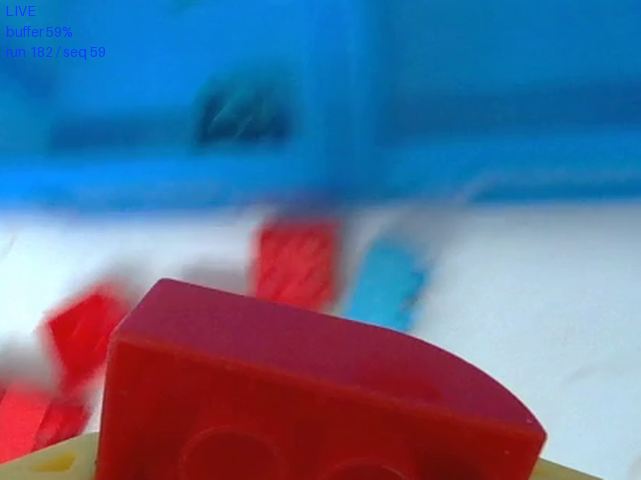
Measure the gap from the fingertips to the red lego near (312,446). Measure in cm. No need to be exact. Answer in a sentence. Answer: The gap between the jaw tips and the red lego near (312,446) is about 4 cm.
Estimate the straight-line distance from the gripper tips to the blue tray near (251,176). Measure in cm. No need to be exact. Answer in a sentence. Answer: From the end effector fingertips to the blue tray near (251,176) it is 13 cm.
